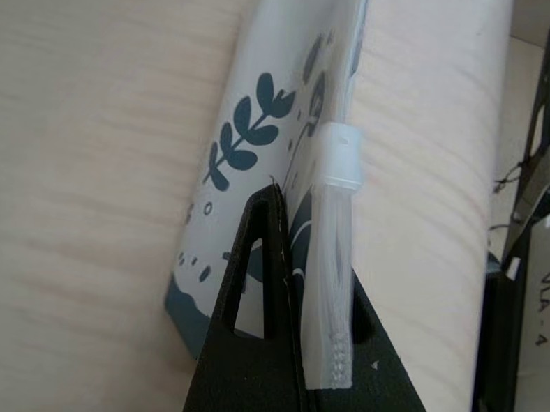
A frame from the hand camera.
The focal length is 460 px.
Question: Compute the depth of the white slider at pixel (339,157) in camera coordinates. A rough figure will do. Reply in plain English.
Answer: About 8 centimeters.

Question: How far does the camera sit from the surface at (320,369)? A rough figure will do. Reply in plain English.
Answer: Close to 7 centimeters.

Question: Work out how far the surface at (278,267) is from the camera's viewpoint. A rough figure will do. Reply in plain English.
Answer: About 9 centimeters.

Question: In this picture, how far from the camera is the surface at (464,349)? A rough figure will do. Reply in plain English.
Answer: Depth: 17 centimeters.

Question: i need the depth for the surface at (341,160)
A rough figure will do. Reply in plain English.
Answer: Roughly 8 centimeters from the viewpoint.

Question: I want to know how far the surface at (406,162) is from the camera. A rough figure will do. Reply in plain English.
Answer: Roughly 20 centimeters from the viewpoint.

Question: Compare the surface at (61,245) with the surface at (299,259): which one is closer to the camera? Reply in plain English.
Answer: The surface at (299,259) is nearer.

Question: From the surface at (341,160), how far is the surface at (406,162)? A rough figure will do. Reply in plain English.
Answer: 13 centimeters

